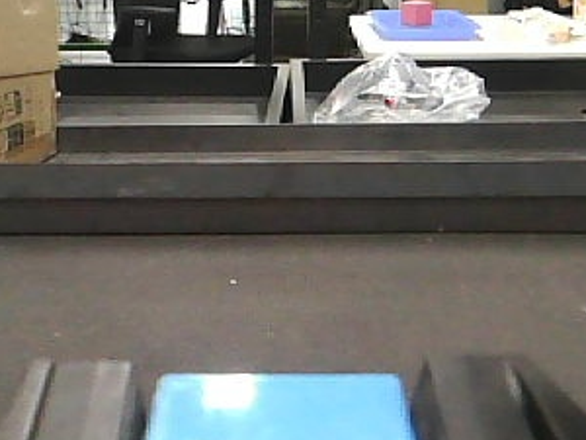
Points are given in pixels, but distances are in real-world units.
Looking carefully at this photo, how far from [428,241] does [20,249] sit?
389mm

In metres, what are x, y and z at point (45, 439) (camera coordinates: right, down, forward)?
(-0.024, 0.021, 0.095)

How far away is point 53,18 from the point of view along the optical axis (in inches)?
43.41

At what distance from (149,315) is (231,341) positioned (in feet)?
0.269

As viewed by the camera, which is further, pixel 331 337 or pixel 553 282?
pixel 553 282

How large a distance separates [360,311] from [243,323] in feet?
0.317

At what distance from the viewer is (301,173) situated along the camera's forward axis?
0.919 meters

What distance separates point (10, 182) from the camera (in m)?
0.921

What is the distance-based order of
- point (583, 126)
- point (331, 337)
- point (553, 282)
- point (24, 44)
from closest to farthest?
point (331, 337)
point (553, 282)
point (24, 44)
point (583, 126)

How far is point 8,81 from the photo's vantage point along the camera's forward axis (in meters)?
0.971

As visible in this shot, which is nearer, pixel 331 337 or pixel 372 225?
pixel 331 337

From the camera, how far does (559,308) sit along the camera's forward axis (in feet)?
2.633

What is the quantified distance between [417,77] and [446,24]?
60.4 cm

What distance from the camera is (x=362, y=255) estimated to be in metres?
0.901

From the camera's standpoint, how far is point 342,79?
1745 millimetres

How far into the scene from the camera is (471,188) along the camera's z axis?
3.051 feet

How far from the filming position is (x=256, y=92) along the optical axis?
1716mm

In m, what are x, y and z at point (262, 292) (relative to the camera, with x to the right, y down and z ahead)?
(-0.026, 0.062, 0.829)

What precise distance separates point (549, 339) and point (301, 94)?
93.1cm

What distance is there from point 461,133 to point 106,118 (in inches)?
27.41

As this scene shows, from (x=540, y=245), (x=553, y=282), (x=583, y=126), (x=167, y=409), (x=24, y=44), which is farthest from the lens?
(x=583, y=126)

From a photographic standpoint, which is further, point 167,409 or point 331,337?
point 331,337

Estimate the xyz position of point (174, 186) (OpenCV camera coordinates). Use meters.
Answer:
(-0.113, -0.032, 0.923)
